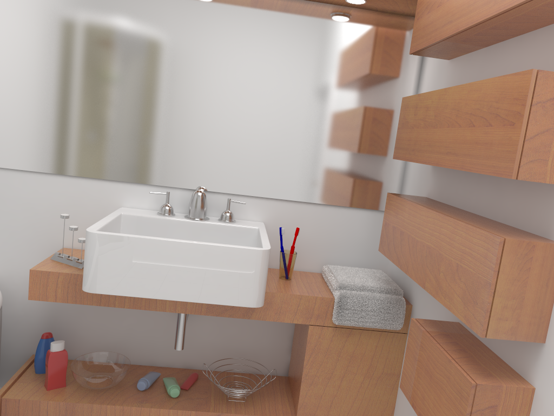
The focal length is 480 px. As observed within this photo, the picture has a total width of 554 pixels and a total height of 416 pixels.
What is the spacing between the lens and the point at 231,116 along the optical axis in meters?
2.15

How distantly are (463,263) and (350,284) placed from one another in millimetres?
761

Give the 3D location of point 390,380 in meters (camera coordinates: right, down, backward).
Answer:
(0.48, 0.73, -2.03)

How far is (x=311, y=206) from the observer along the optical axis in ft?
7.40

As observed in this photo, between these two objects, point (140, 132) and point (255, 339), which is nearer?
point (140, 132)

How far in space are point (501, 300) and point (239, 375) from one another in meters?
1.51

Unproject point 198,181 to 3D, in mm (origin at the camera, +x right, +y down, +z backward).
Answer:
(-359, -120, -2189)

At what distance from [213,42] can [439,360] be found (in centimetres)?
156

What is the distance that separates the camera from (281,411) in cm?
206

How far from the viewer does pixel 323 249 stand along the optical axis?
2292 mm

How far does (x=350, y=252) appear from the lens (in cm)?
230

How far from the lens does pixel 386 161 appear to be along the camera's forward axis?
7.35 feet

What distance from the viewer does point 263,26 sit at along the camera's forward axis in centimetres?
211

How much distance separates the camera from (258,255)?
1709 mm

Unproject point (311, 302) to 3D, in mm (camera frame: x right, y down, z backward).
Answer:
(142, 384, -1950)

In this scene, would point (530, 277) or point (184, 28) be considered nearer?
point (530, 277)

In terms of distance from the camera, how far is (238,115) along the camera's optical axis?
216 cm

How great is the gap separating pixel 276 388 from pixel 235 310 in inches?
22.1

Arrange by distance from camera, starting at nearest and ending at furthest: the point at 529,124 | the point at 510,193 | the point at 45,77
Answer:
the point at 529,124
the point at 510,193
the point at 45,77

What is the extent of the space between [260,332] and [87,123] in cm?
125

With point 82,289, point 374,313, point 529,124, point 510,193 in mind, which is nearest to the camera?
point 529,124

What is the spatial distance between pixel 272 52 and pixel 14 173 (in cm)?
127

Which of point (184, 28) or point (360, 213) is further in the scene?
point (360, 213)
